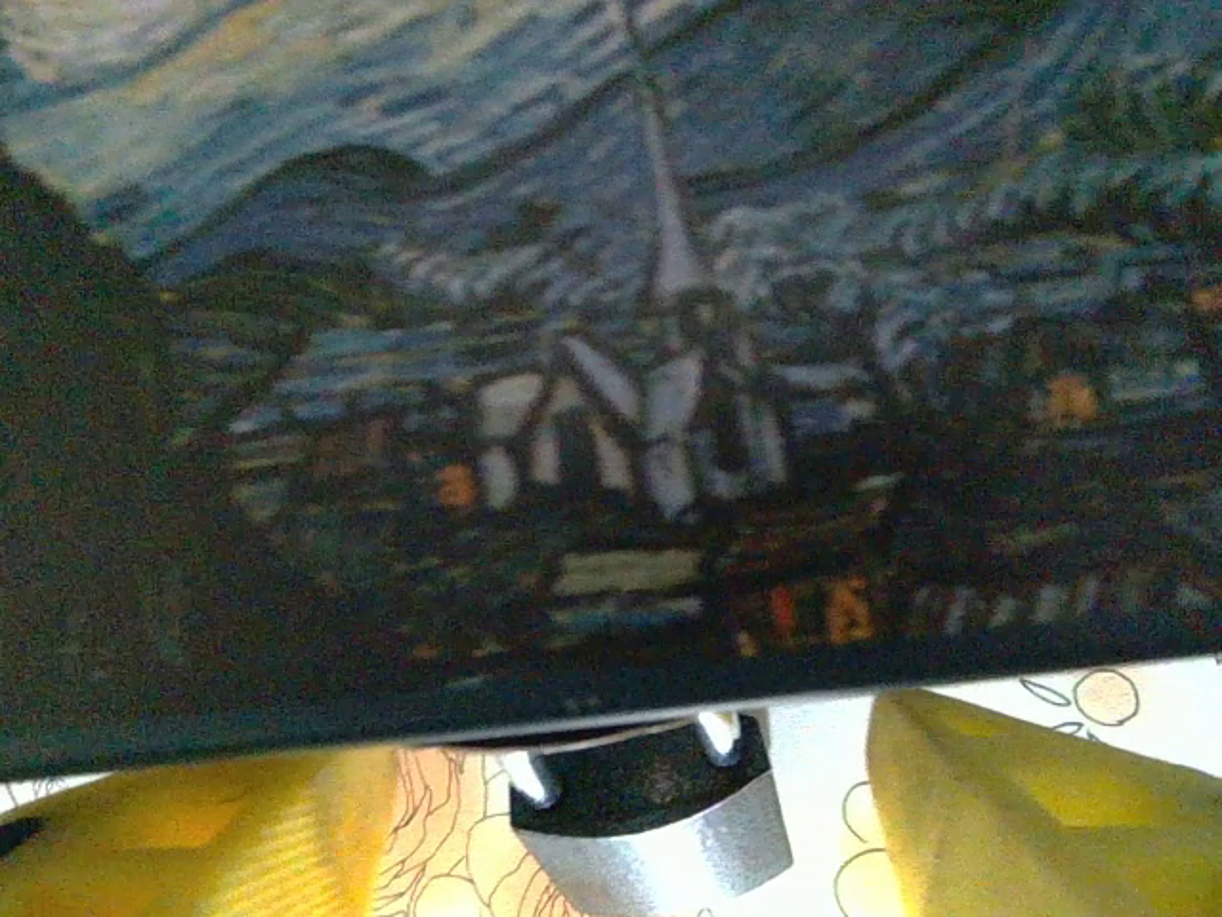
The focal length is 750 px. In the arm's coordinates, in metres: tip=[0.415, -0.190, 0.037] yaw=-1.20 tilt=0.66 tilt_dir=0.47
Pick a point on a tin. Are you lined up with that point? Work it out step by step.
Tin: at (631, 346)
Spot straight below the gripper: (631, 732)
Gap right in the picture ≈ 0.004 m
Gap up in the picture ≈ 0.030 m
Picture right, in the arm's axes = (cos(yaw), sin(yaw)) = (cos(-1.20), sin(-1.20)) = (0.362, -0.932)
Picture up, in the arm's axes = (-sin(yaw), cos(yaw)) = (0.932, 0.362)
Move = gap right * picture right + gap up * picture up = 0.004 * (0.362, -0.932) + 0.030 * (0.932, 0.362) = (0.029, 0.007) m
Goal = tip + move = (0.415, -0.190) + (0.029, 0.007) = (0.444, -0.183) m
Distance to move = sqrt(0.029^2 + 0.007^2) = 0.030 m
Lined up (within 0.02 m)? 0.030 >= 0.02, so no
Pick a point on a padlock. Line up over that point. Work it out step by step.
Padlock: at (652, 843)
Spot straight below the gripper: (631, 732)
Gap right in the picture ≈ 0.002 m
Gap up in the picture ≈ -0.011 m
Picture right, in the arm's axes = (cos(yaw), sin(yaw)) = (cos(-1.20), sin(-1.20)) = (0.362, -0.932)
Picture up, in the arm's axes = (-sin(yaw), cos(yaw)) = (0.932, 0.362)
Move = gap right * picture right + gap up * picture up = 0.002 * (0.362, -0.932) + (-0.011) * (0.932, 0.362) = (-0.010, -0.006) m
Goal = tip + move = (0.415, -0.190) + (-0.010, -0.006) = (0.405, -0.196) m
Distance to move = sqrt((-0.010)^2 + (-0.006)^2) = 0.012 m
Lined up already (within 0.02 m)? 0.012 < 0.02, so yes
